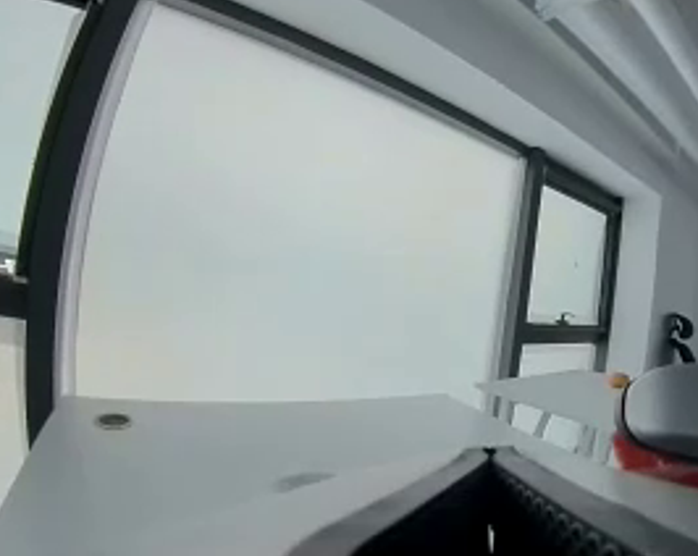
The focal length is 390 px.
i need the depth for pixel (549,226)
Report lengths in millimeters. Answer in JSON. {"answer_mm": 1567}
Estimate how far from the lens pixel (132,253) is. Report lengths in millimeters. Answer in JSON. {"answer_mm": 993}
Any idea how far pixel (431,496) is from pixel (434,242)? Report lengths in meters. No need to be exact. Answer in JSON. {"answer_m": 1.29}
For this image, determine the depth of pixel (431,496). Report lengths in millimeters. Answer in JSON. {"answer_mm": 82}
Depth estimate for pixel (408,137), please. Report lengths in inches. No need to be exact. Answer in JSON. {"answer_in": 49}
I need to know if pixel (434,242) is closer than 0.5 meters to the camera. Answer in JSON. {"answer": false}
